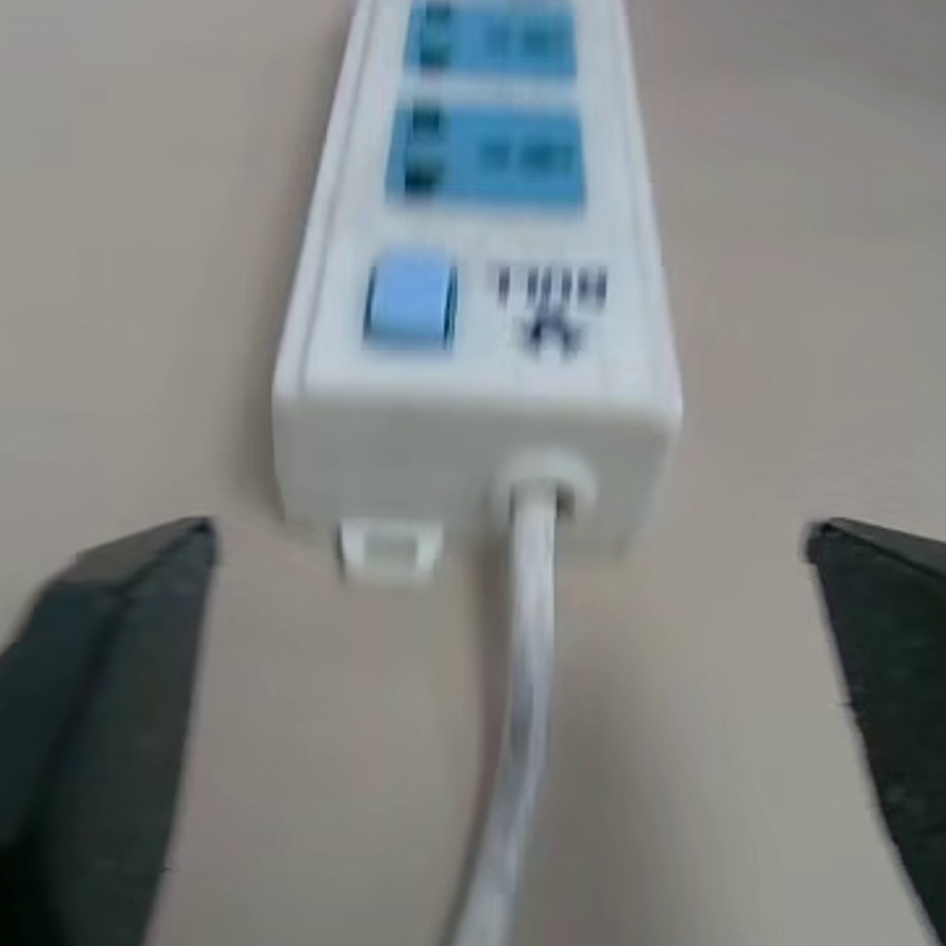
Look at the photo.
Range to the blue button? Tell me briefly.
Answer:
The camera is 144 mm from the blue button.
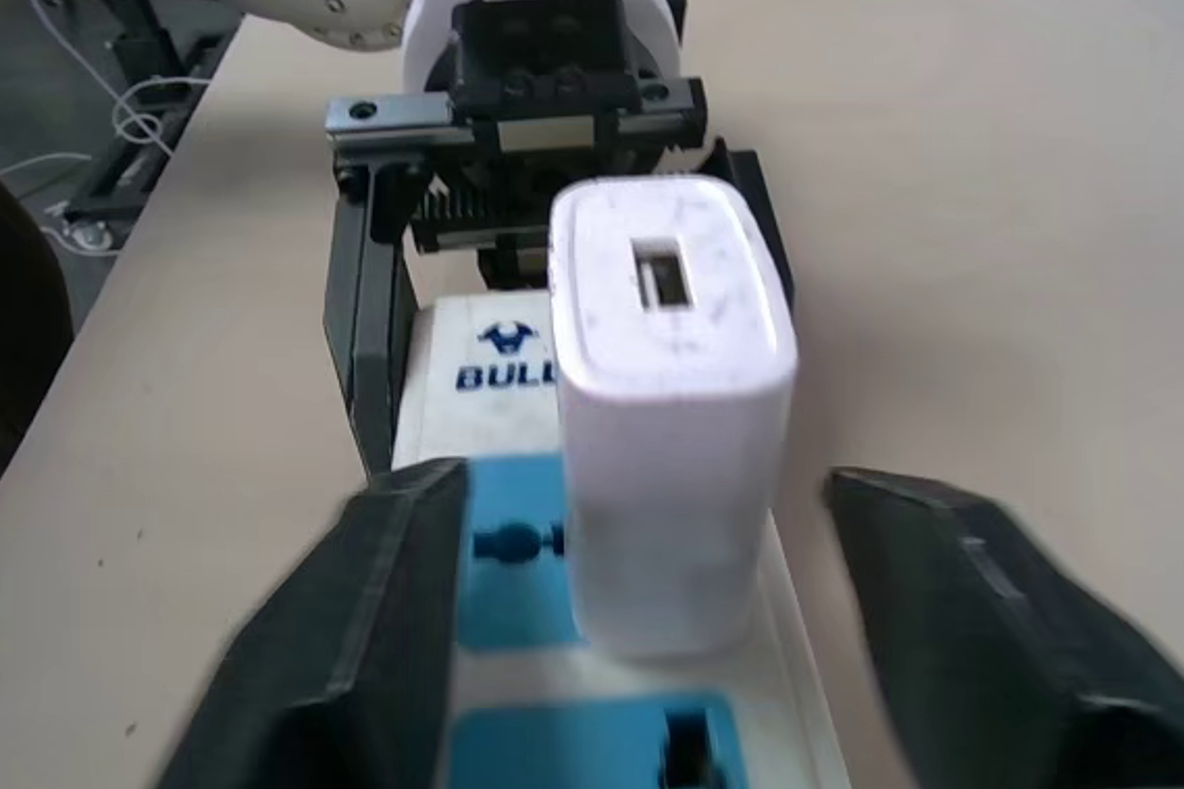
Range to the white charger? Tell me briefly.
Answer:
The camera is 82 mm from the white charger.
